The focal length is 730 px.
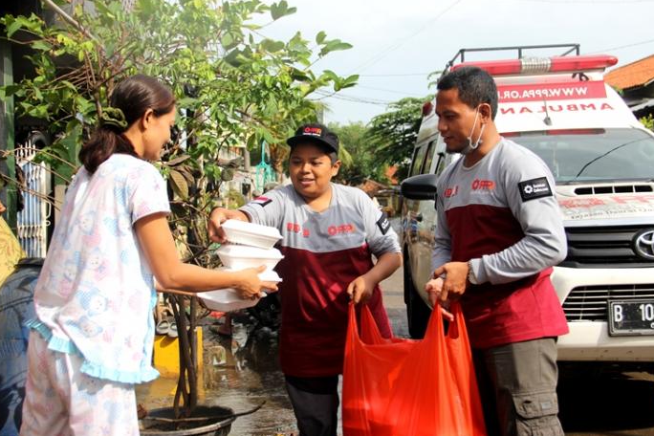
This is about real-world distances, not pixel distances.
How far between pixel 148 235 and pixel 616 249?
3.09 m

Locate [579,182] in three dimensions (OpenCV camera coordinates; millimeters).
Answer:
(1742, -247, 5017)

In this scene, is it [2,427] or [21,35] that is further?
[21,35]

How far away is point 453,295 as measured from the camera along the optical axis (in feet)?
9.18

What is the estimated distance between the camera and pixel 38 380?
2.31m

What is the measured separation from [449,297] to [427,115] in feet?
17.4

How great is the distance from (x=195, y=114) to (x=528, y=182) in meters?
1.87

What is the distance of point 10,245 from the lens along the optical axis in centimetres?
485

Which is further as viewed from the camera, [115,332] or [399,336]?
[399,336]

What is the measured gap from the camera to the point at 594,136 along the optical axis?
223 inches

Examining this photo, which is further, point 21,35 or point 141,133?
point 21,35

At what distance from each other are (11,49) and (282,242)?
4612 millimetres

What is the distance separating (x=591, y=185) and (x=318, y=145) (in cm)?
229

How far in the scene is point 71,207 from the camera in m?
2.36

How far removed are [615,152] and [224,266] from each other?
364cm

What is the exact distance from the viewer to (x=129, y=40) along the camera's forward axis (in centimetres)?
352

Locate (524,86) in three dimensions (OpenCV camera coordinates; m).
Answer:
(1.64, -1.09, 6.04)

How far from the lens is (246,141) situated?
393 centimetres

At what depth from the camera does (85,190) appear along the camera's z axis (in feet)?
7.66

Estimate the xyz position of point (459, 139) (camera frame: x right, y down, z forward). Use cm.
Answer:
(53, -32, 292)

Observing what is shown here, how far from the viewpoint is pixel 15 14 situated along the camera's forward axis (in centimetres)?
622

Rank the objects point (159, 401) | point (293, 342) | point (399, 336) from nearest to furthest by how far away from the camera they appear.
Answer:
point (293, 342) → point (159, 401) → point (399, 336)

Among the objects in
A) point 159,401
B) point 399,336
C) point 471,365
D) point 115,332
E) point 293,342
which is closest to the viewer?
point 115,332
